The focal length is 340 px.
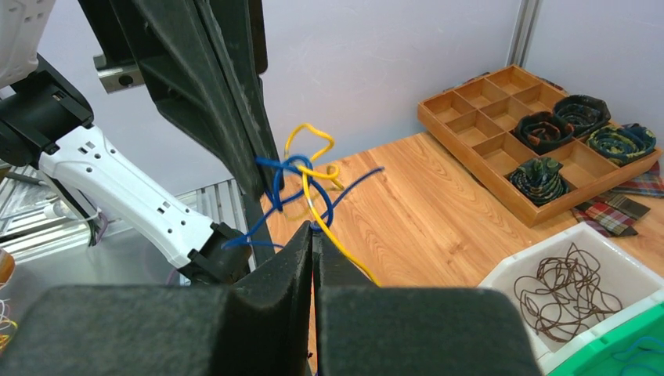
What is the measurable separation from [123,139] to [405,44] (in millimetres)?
594

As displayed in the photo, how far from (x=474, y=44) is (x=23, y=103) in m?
0.81

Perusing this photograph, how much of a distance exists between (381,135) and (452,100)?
0.595 feet

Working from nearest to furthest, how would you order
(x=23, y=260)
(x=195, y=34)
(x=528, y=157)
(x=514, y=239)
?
(x=195, y=34), (x=514, y=239), (x=528, y=157), (x=23, y=260)

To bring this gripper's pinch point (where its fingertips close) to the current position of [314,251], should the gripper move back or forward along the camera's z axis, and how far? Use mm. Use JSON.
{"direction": "back", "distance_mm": 41}

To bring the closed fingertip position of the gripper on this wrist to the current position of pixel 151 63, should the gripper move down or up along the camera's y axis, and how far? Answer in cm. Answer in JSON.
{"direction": "up", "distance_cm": 7.2}

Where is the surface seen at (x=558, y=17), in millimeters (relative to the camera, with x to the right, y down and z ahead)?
(481, -353, 698)

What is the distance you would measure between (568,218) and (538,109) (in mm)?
274

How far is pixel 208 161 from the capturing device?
2.370 ft

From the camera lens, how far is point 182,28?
11.0cm

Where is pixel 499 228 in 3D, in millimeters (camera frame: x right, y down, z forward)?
(292, 73, 575)

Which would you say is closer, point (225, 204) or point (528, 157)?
point (528, 157)

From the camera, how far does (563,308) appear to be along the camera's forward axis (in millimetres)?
439

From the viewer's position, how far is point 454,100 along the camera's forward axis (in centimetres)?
76.5

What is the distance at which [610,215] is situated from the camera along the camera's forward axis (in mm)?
551

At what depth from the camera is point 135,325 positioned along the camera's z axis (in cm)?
3.1

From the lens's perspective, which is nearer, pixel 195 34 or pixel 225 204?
pixel 195 34

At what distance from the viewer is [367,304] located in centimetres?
3.2

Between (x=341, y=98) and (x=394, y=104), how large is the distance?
13.9 centimetres

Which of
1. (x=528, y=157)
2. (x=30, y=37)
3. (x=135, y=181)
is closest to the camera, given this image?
(x=30, y=37)

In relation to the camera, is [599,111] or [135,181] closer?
[135,181]

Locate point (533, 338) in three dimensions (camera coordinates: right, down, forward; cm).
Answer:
(24.5, 18.2, 39.8)

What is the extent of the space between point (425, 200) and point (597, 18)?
47.3 cm

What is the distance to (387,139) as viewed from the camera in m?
0.85

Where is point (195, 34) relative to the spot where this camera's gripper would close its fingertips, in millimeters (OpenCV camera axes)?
(-38, -70, -38)

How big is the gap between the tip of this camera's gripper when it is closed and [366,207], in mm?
508

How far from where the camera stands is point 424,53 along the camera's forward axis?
735 mm
